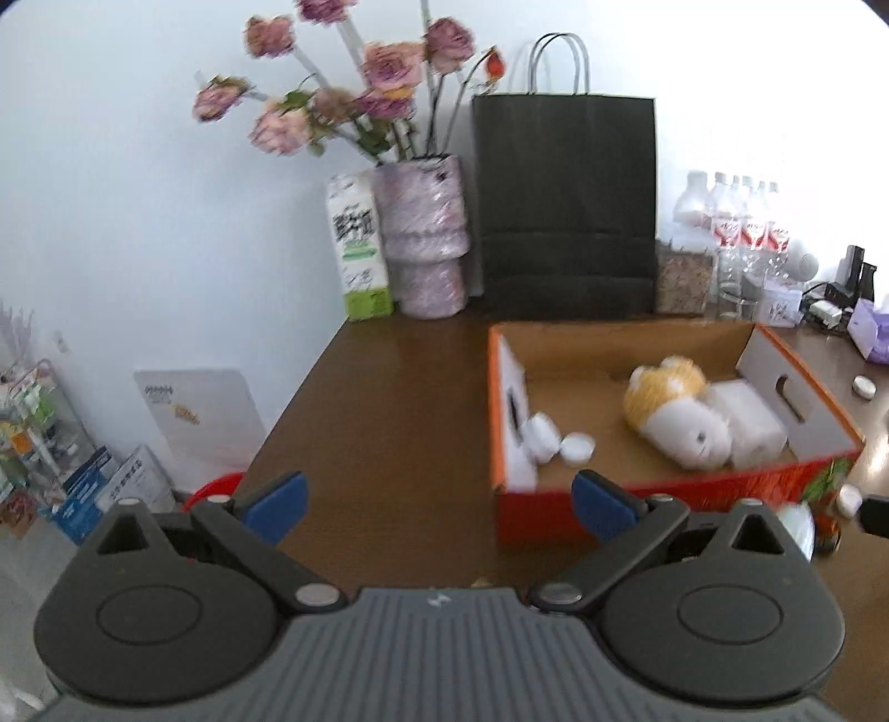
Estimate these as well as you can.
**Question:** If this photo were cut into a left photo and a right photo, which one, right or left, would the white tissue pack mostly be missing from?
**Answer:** left

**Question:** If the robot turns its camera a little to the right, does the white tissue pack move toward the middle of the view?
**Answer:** yes

